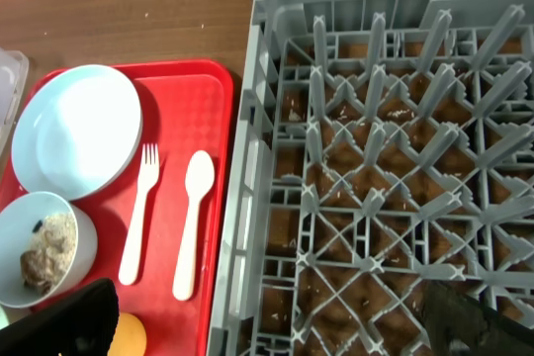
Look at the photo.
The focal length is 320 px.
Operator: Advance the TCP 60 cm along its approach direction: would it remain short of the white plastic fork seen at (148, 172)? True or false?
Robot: False
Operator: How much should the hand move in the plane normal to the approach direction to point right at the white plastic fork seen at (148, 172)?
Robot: Shift 14.3 cm left and 7.9 cm down.
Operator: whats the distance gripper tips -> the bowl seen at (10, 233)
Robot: 39.1 cm in a straight line.
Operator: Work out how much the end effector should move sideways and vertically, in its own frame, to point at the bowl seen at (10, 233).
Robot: The gripper should go 29.2 cm left and 13.4 cm down.
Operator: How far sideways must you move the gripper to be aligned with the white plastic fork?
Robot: Roughly 14.3 cm left for the white plastic fork.
